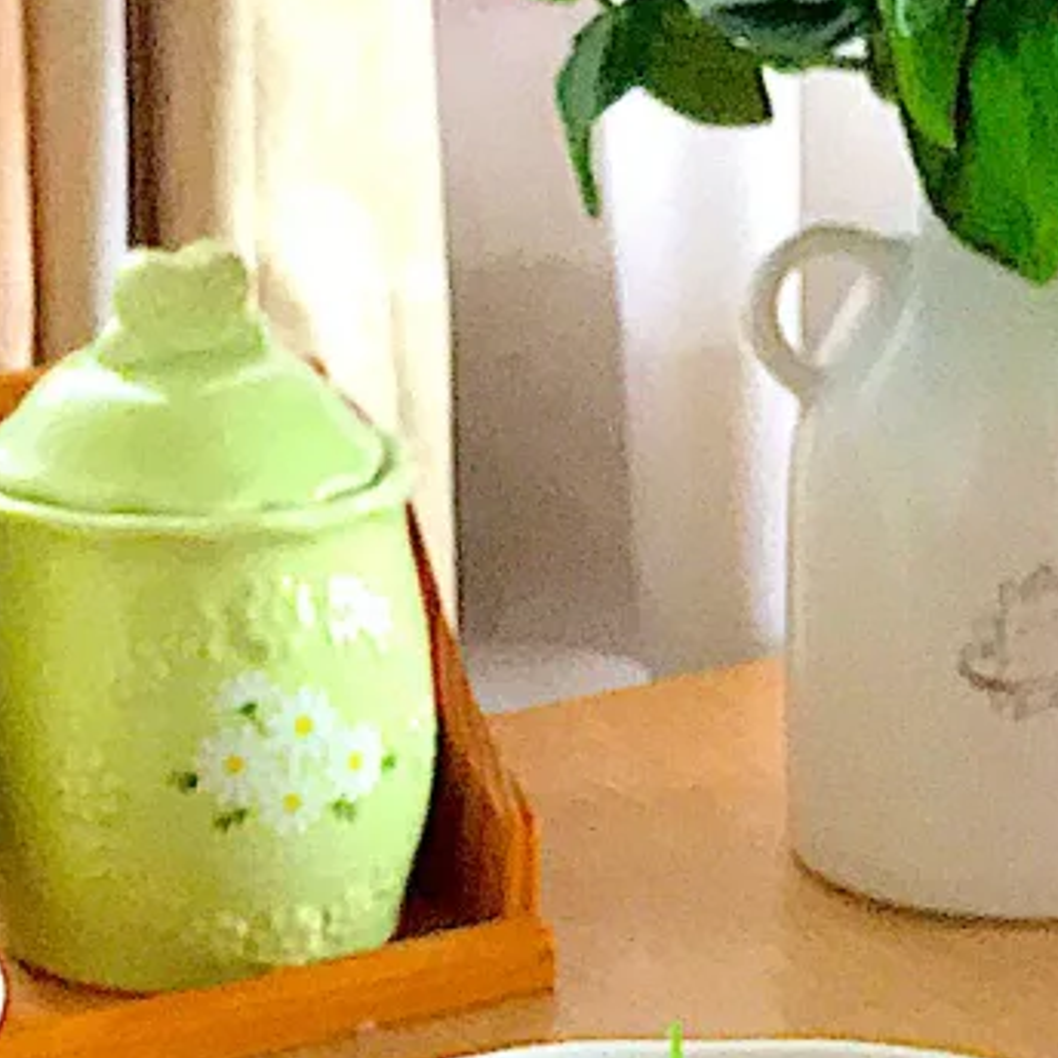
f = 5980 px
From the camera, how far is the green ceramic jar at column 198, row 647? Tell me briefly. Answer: 99.8cm, roughly.
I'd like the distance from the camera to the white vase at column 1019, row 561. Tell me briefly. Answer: I'd estimate 102.5cm.
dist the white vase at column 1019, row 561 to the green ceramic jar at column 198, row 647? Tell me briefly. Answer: It comes to 14.4cm.
